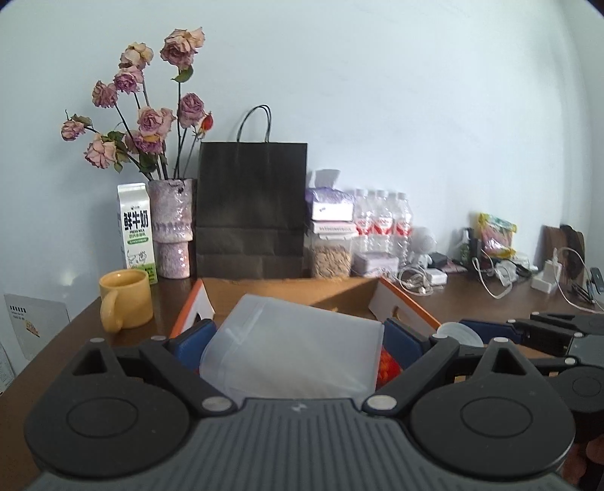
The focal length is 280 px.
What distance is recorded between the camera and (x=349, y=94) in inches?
26.91

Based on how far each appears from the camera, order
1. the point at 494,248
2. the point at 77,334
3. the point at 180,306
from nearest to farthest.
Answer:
the point at 77,334 → the point at 180,306 → the point at 494,248

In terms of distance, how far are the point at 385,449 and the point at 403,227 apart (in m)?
0.763

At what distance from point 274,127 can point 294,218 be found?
0.259 metres

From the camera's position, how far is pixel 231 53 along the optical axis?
614 millimetres

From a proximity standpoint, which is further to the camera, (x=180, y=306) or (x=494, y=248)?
(x=494, y=248)

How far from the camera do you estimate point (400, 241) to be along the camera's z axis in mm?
761

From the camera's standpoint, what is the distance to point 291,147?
602 millimetres

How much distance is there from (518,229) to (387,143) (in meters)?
0.663

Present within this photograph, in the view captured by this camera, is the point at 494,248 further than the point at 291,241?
Yes

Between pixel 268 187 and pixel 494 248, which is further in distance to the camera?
pixel 494 248

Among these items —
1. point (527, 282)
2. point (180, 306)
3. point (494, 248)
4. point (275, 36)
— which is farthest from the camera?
point (494, 248)

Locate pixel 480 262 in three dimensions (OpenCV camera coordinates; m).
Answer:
(0.585, 0.031, 0.781)

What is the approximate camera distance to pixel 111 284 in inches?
16.69

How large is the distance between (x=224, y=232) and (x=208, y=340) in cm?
53.2

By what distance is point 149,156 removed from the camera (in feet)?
1.804

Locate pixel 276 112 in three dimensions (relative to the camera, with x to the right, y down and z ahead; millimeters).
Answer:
(-63, -368, 676)

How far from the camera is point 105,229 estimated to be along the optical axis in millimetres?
693

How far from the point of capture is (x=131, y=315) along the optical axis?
0.400m

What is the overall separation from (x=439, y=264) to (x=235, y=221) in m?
0.596

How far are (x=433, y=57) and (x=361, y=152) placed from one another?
0.443 meters

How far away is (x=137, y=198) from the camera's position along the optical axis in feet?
1.783

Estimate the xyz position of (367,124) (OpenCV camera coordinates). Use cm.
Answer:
(18.6, -35.4, 71.1)
